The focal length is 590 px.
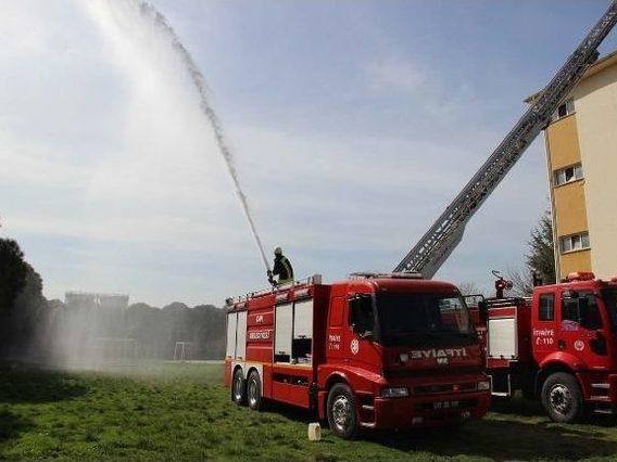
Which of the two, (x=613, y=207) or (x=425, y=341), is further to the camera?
(x=613, y=207)

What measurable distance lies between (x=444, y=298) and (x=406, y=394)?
2.04m

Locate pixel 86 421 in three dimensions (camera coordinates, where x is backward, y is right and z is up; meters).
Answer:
(-11.47, -4.37, -3.75)

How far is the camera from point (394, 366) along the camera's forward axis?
31.6 feet

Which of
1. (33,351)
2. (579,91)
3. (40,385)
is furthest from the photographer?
(33,351)

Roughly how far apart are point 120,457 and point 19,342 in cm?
5542

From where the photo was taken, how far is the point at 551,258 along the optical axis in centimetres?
3571

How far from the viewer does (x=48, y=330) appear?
206 ft

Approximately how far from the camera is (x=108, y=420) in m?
11.6

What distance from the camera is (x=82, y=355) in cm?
5791

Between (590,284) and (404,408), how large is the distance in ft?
16.8

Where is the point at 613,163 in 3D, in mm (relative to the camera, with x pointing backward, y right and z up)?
(-22487, 11494, 2560)

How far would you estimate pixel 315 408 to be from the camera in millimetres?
11452

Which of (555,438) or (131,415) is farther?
(131,415)

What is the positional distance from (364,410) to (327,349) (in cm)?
184

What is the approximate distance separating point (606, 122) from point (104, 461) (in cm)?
2191

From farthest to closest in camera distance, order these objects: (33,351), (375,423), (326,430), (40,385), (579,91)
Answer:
1. (33,351)
2. (579,91)
3. (40,385)
4. (326,430)
5. (375,423)

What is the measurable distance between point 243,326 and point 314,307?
4684 mm

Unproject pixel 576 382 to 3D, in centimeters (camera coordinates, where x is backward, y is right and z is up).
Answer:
(-1183, 532, -301)

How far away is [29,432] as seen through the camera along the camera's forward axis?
10.1 metres

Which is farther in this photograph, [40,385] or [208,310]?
[208,310]

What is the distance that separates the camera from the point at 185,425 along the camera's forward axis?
37.3 ft

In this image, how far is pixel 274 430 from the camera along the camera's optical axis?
11.1 meters
